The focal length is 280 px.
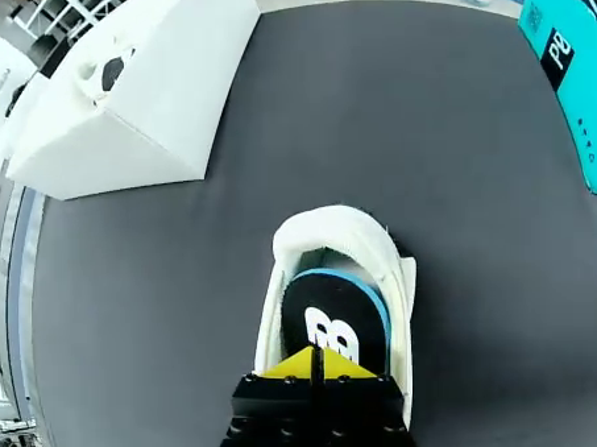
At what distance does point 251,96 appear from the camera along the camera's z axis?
28.9cm

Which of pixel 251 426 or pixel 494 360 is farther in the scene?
pixel 494 360

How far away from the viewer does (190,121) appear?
24.1 centimetres

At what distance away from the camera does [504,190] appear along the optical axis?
18.7cm

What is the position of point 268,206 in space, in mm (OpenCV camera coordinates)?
(-27, -15, 243)

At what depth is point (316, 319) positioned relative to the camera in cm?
12.9

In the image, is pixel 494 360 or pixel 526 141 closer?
pixel 494 360

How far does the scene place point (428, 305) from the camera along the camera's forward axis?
7.22 inches

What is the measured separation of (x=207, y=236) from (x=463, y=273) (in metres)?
0.224

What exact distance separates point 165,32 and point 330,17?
232mm

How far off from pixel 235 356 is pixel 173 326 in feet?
0.246

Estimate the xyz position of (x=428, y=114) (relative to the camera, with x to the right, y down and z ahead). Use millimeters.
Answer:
(119, -105, 225)

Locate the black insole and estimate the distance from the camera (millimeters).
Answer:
[332,319], 124 millimeters

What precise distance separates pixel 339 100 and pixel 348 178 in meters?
0.088

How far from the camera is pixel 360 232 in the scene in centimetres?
12.3

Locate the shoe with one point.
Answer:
(332, 245)

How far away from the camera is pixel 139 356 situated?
0.802ft

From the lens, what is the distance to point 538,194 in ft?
0.577

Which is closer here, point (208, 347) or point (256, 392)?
point (256, 392)
